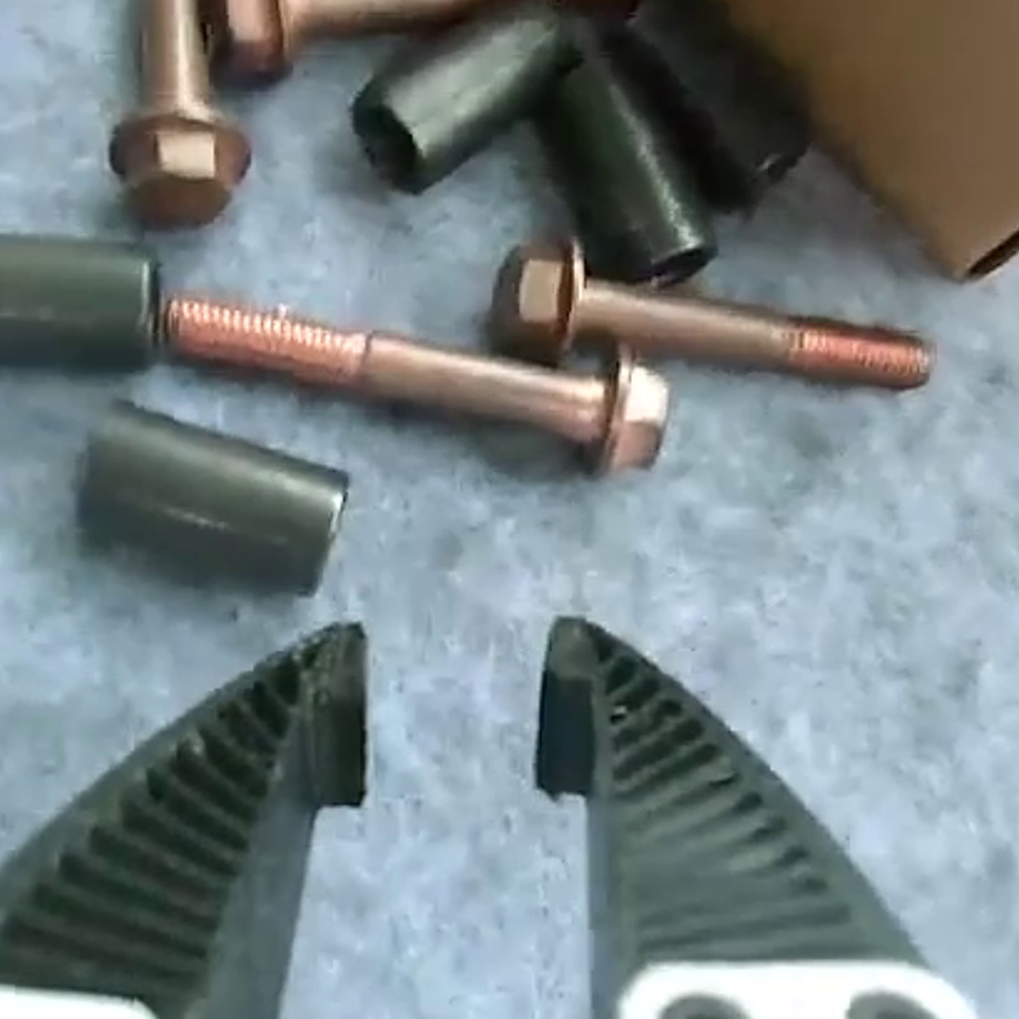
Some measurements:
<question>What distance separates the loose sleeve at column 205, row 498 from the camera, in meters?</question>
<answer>0.145 meters</answer>
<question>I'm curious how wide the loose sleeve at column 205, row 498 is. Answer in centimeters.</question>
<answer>2.1 centimeters</answer>
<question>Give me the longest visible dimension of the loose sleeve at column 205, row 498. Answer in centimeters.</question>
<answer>3.3 centimeters</answer>
